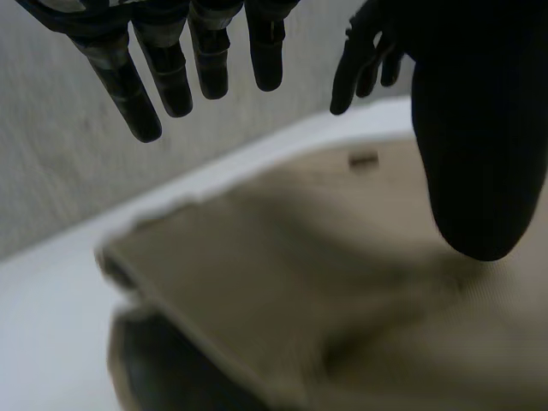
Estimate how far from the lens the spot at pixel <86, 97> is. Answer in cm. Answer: ~55.6 cm
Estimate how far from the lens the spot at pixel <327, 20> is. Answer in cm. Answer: ~89.1 cm
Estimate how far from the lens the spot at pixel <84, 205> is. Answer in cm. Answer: ~57.4 cm
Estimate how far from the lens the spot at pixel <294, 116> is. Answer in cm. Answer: ~85.7 cm
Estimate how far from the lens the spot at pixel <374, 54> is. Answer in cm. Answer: ~21.1 cm
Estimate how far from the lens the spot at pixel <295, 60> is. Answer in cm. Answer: ~83.8 cm
